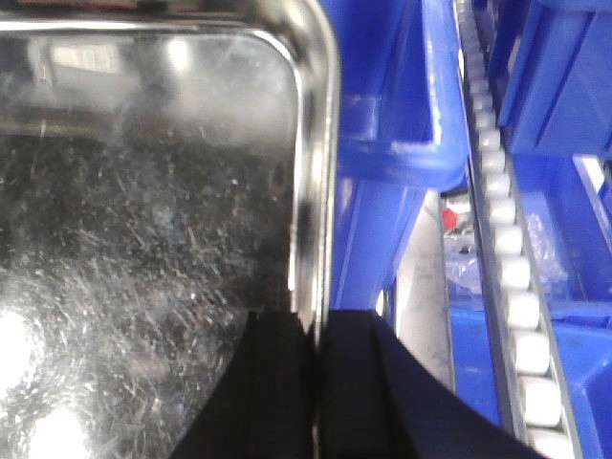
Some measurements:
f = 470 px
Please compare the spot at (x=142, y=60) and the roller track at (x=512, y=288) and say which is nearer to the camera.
the spot at (x=142, y=60)
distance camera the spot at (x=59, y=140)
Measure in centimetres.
17.7 cm
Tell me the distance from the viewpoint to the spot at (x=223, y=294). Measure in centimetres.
16.3 cm
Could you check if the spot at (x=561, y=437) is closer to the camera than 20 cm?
no
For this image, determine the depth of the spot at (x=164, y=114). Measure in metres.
0.176 m
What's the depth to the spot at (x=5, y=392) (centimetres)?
16.1 cm
